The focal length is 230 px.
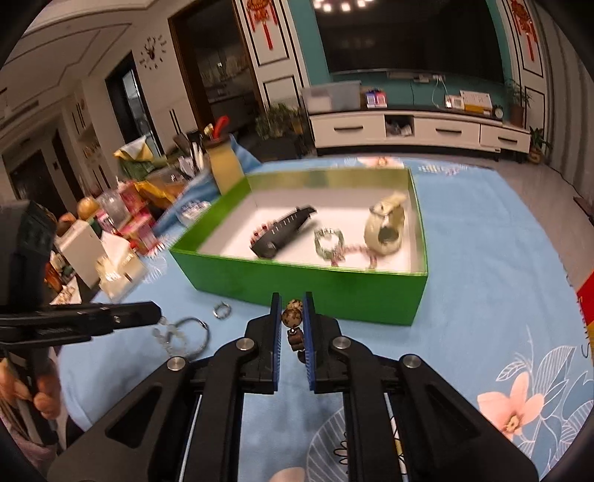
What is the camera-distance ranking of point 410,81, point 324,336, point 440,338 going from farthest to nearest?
1. point 410,81
2. point 440,338
3. point 324,336

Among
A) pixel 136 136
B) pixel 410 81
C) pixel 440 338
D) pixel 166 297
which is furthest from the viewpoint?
pixel 136 136

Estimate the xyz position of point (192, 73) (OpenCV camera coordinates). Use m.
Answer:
(-1.198, -1.993, 1.973)

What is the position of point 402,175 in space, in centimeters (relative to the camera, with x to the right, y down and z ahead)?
(15.5, -9.4, 29.0)

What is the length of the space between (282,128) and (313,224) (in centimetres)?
184.2

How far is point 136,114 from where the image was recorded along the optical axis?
8.945 feet

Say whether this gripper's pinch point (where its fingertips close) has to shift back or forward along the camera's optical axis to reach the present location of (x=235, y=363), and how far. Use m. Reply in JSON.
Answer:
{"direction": "back", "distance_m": 0.061}

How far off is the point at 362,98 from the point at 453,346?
75.55 inches

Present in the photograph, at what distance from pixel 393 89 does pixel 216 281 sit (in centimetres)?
210.7

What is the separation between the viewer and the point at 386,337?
7.29 inches

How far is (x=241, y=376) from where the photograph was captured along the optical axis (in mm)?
67

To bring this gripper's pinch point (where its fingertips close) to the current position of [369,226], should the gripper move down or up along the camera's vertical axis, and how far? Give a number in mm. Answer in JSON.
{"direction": "up", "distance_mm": 53}

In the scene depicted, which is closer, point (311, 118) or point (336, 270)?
point (336, 270)

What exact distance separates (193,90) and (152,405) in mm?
2941

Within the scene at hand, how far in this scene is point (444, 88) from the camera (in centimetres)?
130.4

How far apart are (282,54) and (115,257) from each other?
84.30 inches

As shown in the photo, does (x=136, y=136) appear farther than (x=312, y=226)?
Yes

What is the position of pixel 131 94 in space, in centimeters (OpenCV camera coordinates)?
(-269.9, -244.2, 246.5)

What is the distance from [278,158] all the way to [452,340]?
183.9cm

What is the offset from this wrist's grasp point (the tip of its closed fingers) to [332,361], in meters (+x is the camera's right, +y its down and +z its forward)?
(0.013, 0.007, -0.056)

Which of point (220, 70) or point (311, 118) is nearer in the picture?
point (311, 118)

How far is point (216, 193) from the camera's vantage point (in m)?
0.530

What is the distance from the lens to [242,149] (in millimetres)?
563

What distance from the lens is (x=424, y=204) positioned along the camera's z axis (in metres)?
0.331

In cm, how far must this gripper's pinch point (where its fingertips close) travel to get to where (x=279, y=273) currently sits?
6.7

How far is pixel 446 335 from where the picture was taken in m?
0.166

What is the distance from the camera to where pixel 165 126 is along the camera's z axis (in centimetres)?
241.0
